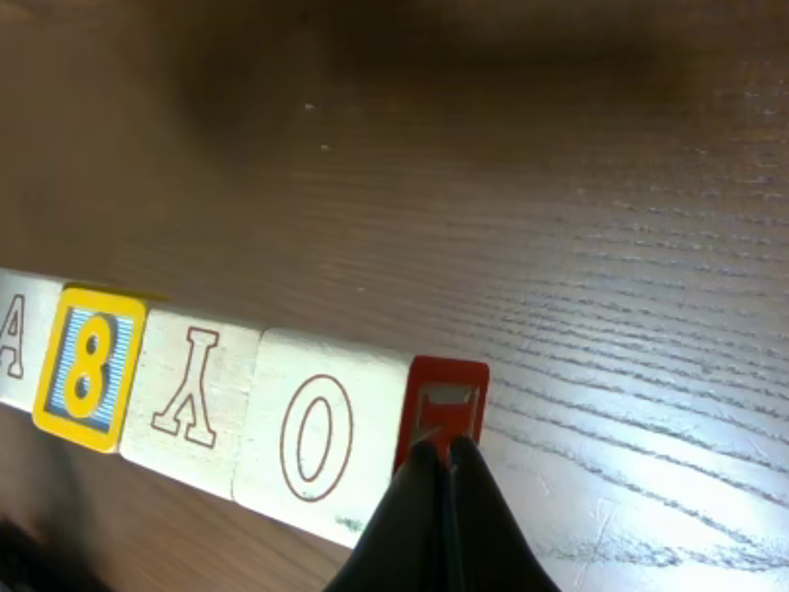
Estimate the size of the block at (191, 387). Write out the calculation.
Physical size ≈ 3.1 cm
Edge pixels: (174, 478), (206, 316)
Size in the image = √((206 − 174)² + (478 − 316)²) = 165 px
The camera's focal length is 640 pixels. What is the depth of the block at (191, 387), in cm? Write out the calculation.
Depth = focal length × physical size ÷ size in the image = 640 × 3.1 ÷ 165 = 12.0 cm
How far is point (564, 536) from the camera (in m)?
0.221
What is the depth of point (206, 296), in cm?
31.1
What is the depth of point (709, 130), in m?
0.174
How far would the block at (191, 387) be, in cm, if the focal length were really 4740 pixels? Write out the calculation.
Depth = focal length × physical size ÷ size in the image = 4740 × 3.1 ÷ 165 = 89.1 cm
